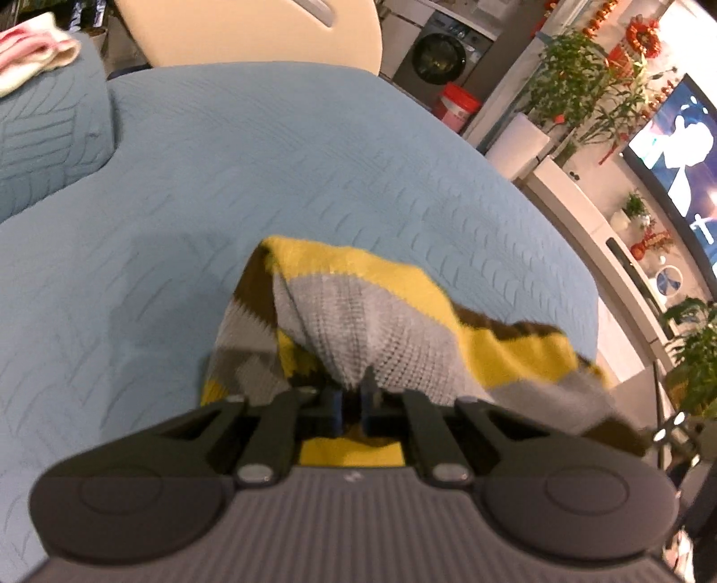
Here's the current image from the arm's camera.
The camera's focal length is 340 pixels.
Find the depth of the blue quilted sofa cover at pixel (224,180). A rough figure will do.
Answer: Approximately 0.33 m
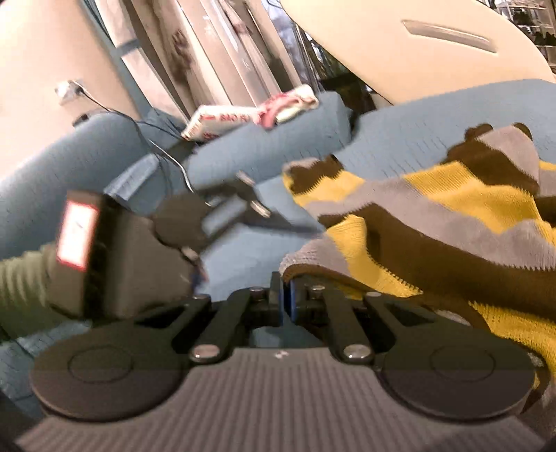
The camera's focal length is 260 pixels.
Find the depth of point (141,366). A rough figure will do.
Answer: Approximately 0.05 m
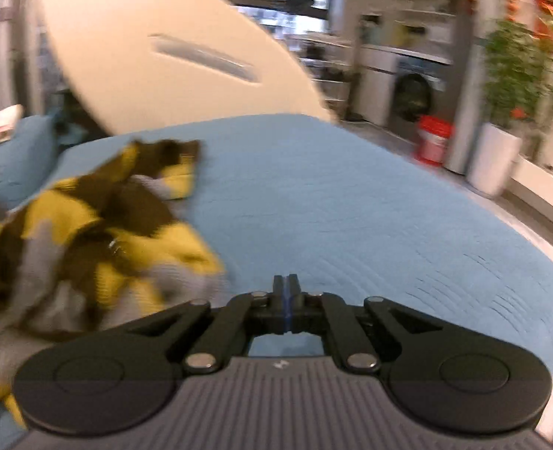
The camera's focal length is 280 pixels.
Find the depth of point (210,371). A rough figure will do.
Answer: Approximately 0.06 m
